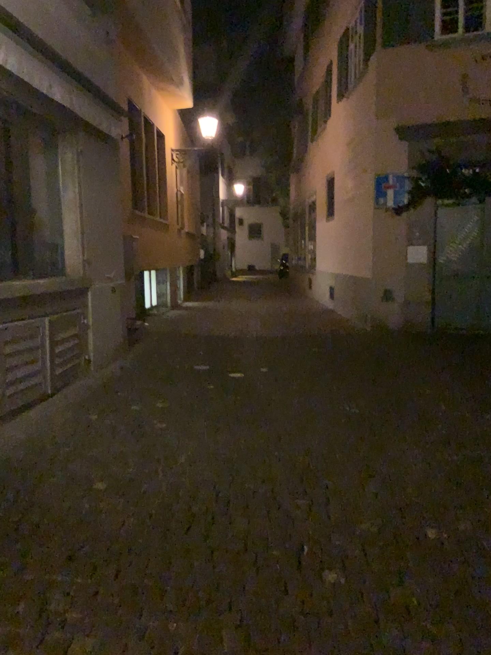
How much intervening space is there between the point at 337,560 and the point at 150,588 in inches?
34.6

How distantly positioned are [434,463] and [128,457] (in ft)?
6.92

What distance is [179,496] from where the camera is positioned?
317cm

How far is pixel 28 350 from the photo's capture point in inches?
189

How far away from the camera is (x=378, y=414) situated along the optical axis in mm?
4820

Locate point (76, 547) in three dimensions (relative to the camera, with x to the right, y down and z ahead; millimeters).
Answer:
(-799, 1081, 2607)

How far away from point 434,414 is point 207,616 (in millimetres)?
3239

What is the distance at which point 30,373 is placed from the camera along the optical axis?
4797mm

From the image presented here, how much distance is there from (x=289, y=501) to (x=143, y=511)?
829 millimetres

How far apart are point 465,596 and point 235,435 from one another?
2.15 m

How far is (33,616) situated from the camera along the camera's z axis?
7.02 ft

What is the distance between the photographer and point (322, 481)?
3.46 metres

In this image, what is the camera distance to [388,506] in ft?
10.4

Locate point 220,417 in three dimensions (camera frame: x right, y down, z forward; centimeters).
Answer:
(-21, 82, 464)

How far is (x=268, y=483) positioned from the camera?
11.1ft

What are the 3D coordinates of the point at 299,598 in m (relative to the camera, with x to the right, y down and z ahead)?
(0.23, 1.17, 2.31)

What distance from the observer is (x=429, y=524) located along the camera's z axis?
2975 millimetres

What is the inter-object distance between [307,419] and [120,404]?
1.66 metres
